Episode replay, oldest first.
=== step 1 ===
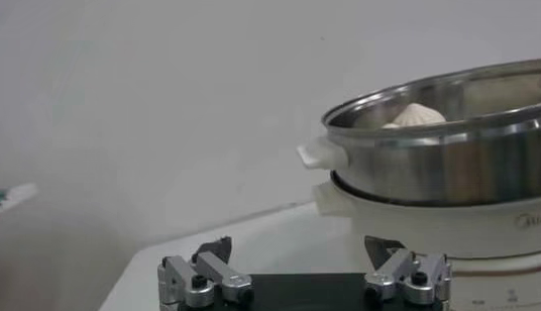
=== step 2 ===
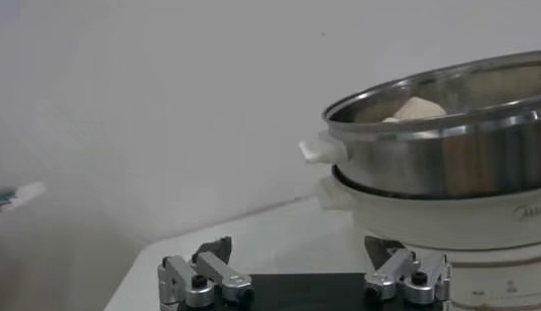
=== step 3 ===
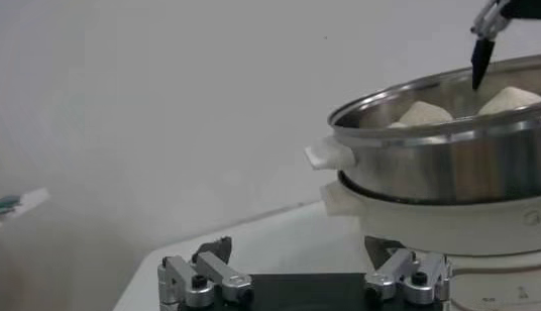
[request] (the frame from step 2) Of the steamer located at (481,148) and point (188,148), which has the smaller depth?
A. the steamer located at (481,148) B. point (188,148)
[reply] A
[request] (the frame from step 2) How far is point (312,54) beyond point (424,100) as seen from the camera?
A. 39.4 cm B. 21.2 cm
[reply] B
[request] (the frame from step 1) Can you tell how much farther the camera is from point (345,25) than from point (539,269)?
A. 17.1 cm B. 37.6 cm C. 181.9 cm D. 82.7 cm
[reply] B
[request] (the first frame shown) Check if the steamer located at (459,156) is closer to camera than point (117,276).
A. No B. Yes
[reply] B
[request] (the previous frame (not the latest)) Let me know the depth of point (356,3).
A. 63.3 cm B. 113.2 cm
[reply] A
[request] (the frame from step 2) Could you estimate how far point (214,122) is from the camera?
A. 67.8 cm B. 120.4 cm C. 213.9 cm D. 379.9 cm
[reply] A
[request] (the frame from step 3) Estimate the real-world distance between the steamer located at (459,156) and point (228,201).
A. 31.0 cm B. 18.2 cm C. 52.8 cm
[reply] C
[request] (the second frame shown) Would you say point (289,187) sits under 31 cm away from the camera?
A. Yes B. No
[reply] B
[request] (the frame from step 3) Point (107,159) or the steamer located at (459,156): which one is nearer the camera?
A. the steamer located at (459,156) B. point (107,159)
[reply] A
